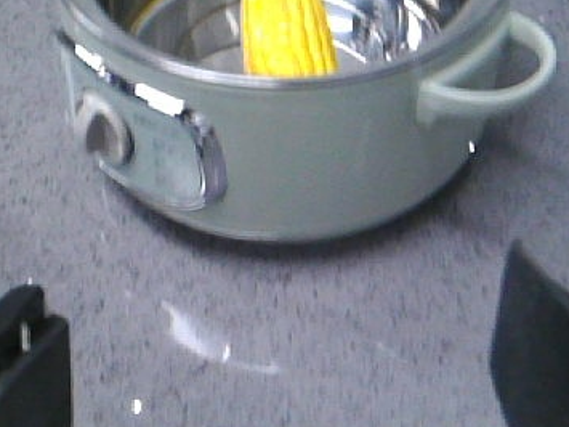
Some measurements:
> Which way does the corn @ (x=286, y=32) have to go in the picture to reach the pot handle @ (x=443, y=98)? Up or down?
Down
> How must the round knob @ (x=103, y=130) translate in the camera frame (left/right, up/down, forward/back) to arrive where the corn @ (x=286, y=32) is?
3.5 inches right, then 2.0 inches up, then 1.6 inches forward
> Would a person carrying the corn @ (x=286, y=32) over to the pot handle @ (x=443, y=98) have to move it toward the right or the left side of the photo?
Right
